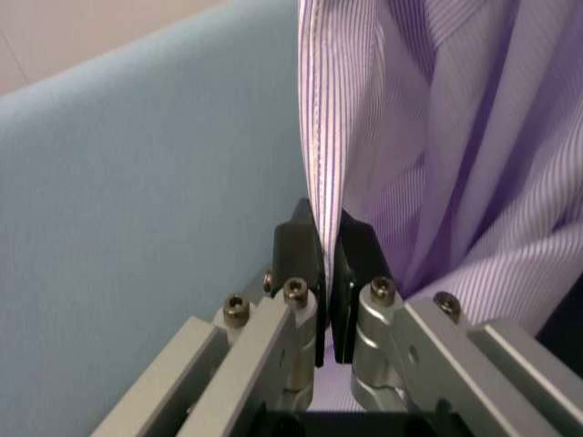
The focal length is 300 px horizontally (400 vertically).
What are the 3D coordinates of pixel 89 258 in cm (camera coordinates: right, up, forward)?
(-29.7, -4.2, 43.9)

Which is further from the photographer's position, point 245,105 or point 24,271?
point 245,105

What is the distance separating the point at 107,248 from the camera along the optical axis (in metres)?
0.45

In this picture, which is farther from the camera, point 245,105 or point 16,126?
point 245,105

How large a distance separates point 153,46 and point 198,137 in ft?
0.40

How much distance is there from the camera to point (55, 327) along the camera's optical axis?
1.405ft

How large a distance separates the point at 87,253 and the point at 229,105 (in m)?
0.29

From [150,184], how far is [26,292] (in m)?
0.20

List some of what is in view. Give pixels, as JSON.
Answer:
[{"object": "shirt", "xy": [437, 137]}]

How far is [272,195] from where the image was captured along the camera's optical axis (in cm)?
60.6

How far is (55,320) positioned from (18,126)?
20.6 centimetres

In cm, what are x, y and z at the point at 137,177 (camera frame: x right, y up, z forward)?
(-24.1, 5.1, 46.7)

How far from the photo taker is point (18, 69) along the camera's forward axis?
0.44 m

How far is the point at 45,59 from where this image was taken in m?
0.45

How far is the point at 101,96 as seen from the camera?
1.396 ft

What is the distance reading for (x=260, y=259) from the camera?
60.4 cm

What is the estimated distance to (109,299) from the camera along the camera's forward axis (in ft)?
1.50
